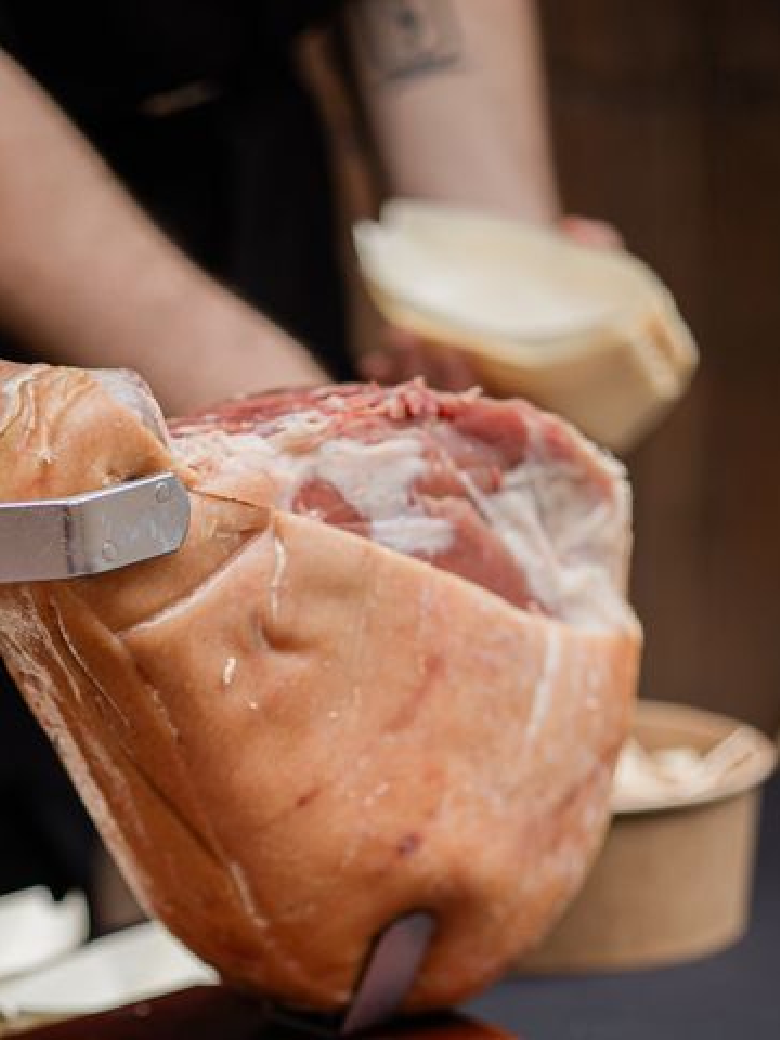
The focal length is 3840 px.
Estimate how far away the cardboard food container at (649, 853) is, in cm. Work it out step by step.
Opposite edges: (725, 716), (606, 972)
Physical size ≈ 14.3 cm
Size in pixels = √((725 − 606)² + (972 − 716)²) = 282 px
Depth = focal length × physical size ÷ size in pixels = 3840 × 14.3 ÷ 282 = 194.7 cm
